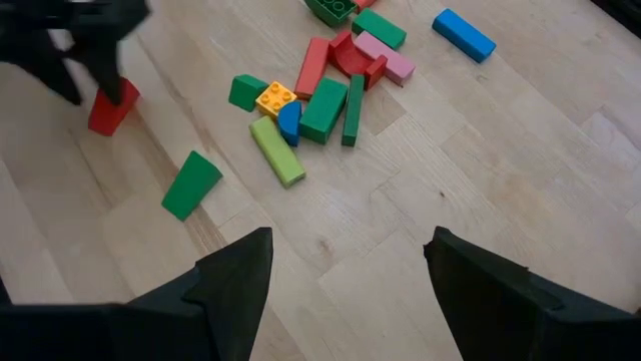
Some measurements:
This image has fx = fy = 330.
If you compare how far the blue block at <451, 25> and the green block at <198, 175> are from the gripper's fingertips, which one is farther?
the blue block
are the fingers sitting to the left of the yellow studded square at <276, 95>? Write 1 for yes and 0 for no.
0
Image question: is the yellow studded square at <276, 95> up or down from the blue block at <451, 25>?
down
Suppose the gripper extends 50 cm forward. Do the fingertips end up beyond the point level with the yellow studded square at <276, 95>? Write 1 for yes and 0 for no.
1
